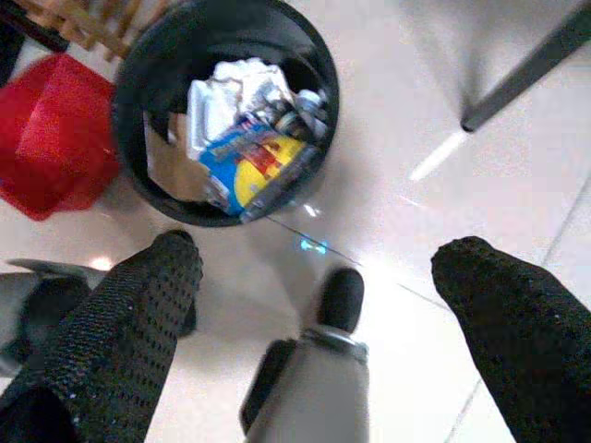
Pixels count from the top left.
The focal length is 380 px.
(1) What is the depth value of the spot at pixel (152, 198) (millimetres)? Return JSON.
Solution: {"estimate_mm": 416}
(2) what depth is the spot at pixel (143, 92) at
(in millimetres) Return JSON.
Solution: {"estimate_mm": 466}
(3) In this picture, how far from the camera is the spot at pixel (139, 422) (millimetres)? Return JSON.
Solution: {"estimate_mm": 68}
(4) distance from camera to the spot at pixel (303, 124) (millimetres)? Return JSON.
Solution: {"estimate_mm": 491}
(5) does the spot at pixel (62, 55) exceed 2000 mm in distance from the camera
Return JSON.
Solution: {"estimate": false}
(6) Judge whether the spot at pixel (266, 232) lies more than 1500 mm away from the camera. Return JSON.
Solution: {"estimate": false}
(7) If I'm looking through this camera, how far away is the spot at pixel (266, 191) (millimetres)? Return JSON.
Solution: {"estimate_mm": 414}
